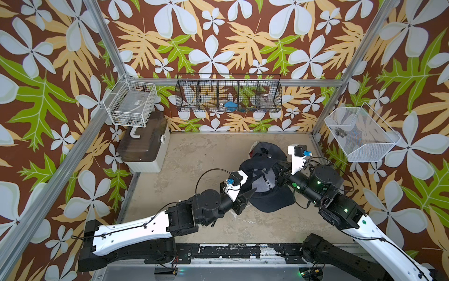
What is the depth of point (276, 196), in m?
0.65
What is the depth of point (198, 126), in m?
1.25
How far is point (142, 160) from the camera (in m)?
0.90
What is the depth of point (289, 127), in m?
1.24
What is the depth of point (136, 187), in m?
0.98
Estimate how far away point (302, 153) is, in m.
0.51
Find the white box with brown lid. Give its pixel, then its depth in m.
(141, 149), 0.936 m
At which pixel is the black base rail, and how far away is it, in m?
(292, 253), 0.759 m
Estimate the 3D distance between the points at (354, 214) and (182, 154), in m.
0.91
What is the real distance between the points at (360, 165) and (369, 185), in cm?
11.0
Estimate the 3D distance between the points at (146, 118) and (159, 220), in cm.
55.6
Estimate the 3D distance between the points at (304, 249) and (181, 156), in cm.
81.0
